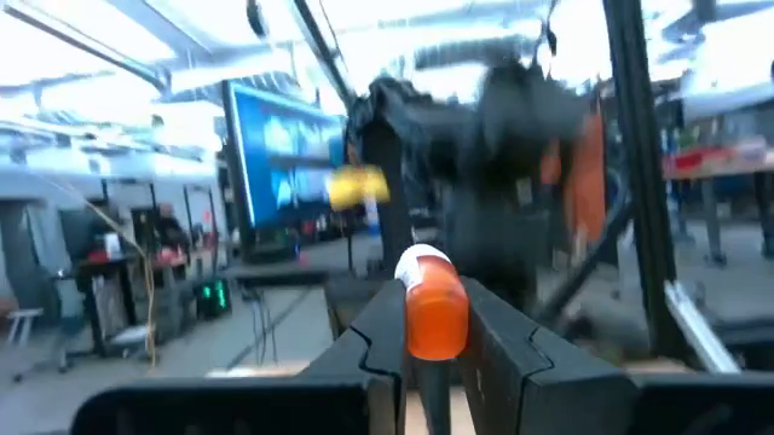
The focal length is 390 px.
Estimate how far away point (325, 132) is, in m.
1.560
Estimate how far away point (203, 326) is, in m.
4.101
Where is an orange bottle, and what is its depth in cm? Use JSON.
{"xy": [437, 297], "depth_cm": 8.8}
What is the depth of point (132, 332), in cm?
370.5
